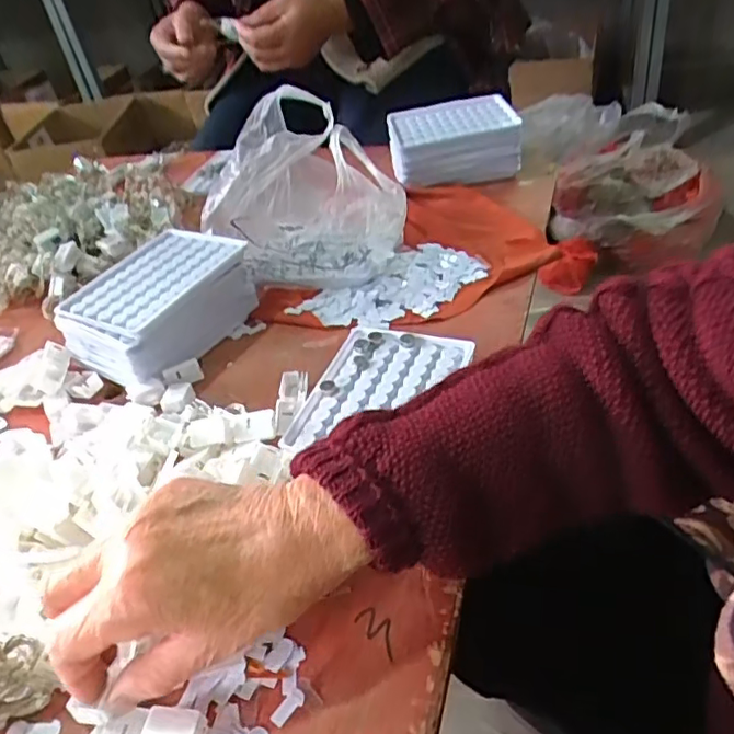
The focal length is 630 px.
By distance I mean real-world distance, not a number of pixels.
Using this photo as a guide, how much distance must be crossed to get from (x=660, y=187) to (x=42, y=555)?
140.3cm

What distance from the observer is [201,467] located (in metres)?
0.39

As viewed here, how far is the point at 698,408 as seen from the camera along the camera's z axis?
0.934ft

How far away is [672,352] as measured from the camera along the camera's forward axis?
290mm

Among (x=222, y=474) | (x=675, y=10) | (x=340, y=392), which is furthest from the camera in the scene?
(x=675, y=10)

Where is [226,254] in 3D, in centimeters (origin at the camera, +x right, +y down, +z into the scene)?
(-11.5, -9.2, 51.7)

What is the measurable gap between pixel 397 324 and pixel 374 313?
23mm

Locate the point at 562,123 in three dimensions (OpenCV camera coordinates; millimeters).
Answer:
(478, -596, 1552)

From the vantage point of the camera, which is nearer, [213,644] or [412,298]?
[213,644]

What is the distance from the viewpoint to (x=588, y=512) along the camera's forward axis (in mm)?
324

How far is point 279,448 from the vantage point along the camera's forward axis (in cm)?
39.2

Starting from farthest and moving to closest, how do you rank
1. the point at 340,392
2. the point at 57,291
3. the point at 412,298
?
the point at 57,291 > the point at 412,298 > the point at 340,392

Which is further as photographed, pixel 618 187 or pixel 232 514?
pixel 618 187

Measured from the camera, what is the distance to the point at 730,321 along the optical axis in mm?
270

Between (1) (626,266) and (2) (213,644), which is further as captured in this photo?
(1) (626,266)

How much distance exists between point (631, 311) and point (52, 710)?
344 mm

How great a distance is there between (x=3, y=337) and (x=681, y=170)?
1339 mm

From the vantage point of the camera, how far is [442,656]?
29.9 cm

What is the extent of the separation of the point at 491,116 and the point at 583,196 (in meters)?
0.80

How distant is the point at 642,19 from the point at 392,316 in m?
1.50

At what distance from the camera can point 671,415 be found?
0.30 m

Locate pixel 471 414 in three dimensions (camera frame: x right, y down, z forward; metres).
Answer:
(0.050, 0.023, 0.301)

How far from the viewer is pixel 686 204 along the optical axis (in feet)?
4.45
